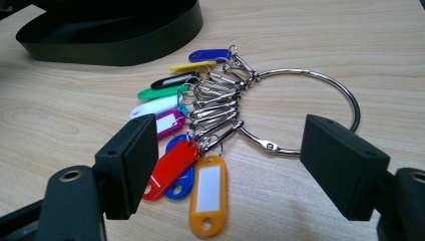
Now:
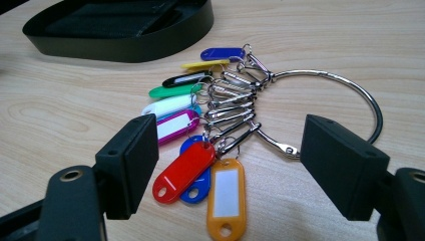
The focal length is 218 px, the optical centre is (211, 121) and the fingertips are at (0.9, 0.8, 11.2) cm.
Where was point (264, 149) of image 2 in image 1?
[246, 146]
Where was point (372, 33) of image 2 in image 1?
[354, 32]
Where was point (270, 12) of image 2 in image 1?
[257, 14]
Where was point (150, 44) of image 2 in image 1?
[141, 48]
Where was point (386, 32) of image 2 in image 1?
[367, 31]
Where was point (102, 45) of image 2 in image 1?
[93, 50]
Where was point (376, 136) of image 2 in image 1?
[353, 130]
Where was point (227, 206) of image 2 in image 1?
[208, 201]
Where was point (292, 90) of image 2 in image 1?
[275, 89]
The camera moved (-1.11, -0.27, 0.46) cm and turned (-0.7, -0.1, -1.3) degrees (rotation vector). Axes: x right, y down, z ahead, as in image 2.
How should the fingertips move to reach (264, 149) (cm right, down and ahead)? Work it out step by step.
In image 1: (246, 146)
Lens distortion: small
Without the rotation = (246, 146) rotated by (0.7, 0.1, 1.3) degrees = (246, 144)
Parallax in x = 246 − 264 = -18 px
Pixels from centre = 246 − 211 = 35 px
Depth = (focal length × move right − pixels from centre × move ahead) ÷ parallax = (218 × (-1.11) − 35 × 0.46) ÷ (-18) = (-241.98 − 16.1) ÷ (-18) = -258.08 ÷ (-18) = 14.3 cm
Right of the camera = (x − centre x) × depth ÷ focal length = (264 − 211) × 14.3 ÷ 218 = 3.5 cm
Down from the camera = (y − centre y) × depth ÷ focal length = (149 − 121) × 14.3 ÷ 218 = 1.8 cm
Offset = (right, down, depth) − fingertips = (3.5, 1.8, 14.3) − (0.9, 0.8, 11.2) = (2.6, 1.0, 3.1) cm
Between the fingers? no
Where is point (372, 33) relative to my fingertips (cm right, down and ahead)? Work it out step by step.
In image 1: (354, 32)
Lens distortion: small
Without the rotation = (354, 32) rotated by (0.7, 0.1, 1.3) degrees = (357, 32)
Parallax in x = 357 − 372 = -15 px
Pixels from centre = 357 − 211 = 146 px
Depth = (focal length × move right − pixels from centre × move ahead) ÷ parallax = (218 × (-1.11) − 146 × 0.46) ÷ (-15) = (-241.98 − 67.16) ÷ (-15) = -309.14 ÷ (-15) = 20.6 cm
Right of the camera ≈ 15.4 cm
Down from the camera ≈ -8.3 cm
Offset = (right, down, depth) − fingertips = (15.4, -8.3, 20.6) − (0.9, 0.8, 11.2) = (14.5, -9.1, 9.4) cm
Between the fingers? no
